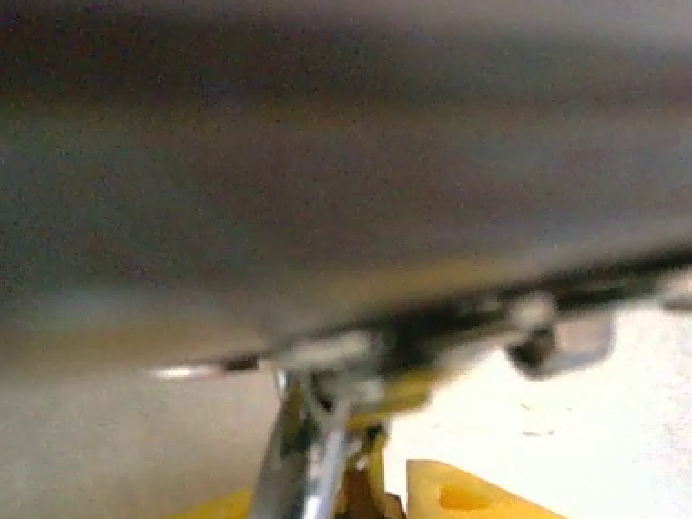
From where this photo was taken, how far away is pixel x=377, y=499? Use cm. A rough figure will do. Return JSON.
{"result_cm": 9}

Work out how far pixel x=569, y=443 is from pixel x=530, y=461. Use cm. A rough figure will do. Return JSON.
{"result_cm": 1}

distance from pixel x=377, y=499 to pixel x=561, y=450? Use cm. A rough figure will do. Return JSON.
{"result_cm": 5}

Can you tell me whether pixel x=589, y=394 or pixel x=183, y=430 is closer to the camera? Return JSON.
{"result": "pixel x=183, y=430"}

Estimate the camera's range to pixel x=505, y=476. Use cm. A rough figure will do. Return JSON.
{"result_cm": 12}

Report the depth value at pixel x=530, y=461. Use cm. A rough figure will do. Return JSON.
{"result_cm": 12}

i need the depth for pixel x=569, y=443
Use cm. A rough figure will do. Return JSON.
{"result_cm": 13}

